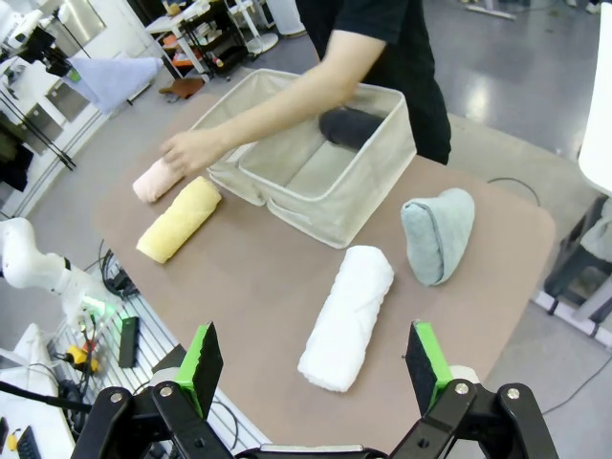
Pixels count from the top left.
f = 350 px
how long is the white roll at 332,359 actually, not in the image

8.6 inches

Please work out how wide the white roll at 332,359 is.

3.1 inches

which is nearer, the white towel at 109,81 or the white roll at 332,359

the white roll

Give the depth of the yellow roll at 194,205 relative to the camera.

29.4 inches

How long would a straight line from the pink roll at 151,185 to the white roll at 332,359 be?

26.5 inches

